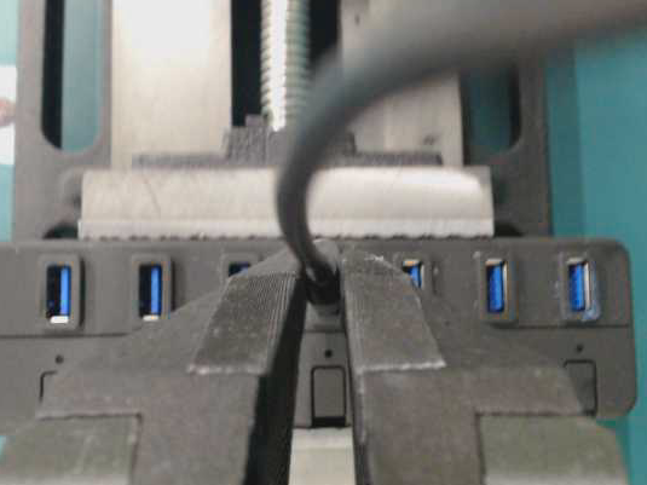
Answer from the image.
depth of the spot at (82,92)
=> 252 mm
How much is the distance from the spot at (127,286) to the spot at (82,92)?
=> 92 mm
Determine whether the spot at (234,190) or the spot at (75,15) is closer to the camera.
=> the spot at (234,190)
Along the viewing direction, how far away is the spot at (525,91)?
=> 248 mm
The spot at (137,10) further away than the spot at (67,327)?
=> yes
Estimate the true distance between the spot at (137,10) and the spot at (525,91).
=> 120 mm
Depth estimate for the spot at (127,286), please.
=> 187 mm
